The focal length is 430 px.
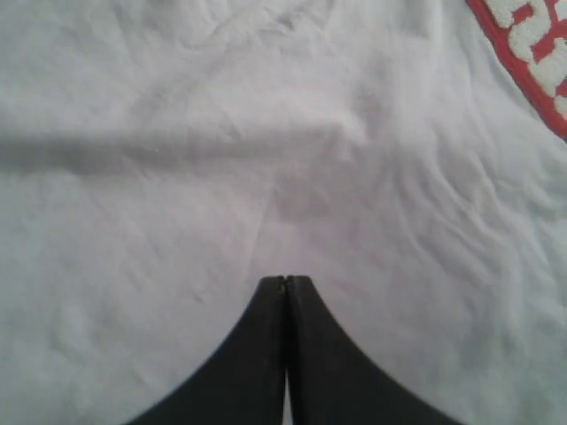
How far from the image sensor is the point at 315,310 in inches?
3.75

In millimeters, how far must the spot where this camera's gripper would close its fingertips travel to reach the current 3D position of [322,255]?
74

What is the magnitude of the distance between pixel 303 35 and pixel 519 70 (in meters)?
0.13

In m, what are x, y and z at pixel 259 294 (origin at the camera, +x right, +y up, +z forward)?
(-0.005, -0.024, 0.103)

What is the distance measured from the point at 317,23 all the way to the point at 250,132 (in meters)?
0.07

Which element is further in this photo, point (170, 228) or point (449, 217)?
point (449, 217)

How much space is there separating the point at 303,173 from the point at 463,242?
0.09m

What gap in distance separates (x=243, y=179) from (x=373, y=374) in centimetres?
13.0

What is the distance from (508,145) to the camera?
0.24 m

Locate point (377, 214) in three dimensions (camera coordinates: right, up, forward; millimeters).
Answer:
(45, -10, 205)

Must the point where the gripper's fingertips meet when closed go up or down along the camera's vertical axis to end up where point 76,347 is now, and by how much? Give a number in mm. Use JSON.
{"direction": "down", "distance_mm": 24}

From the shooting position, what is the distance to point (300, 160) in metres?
0.20

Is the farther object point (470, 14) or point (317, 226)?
point (470, 14)

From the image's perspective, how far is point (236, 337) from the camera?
85 mm

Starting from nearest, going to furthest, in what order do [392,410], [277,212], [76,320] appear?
[392,410]
[76,320]
[277,212]

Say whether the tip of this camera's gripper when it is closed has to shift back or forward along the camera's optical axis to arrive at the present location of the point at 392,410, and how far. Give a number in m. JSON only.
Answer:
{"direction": "back", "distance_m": 0.059}

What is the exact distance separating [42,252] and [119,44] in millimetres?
96

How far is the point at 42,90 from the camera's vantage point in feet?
0.60

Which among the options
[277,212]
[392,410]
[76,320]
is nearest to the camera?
[392,410]

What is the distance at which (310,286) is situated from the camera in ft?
0.35

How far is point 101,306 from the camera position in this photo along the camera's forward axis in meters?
0.16

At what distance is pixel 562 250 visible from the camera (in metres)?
0.23

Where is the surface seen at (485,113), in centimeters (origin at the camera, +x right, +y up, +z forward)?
(11.1, 4.3, 23.9)

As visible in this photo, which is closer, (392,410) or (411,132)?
(392,410)

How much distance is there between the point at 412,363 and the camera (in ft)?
0.61

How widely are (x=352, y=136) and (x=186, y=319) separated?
11.4 cm

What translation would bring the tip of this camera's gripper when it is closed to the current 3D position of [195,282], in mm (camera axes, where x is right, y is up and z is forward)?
(-36, -4, 55)
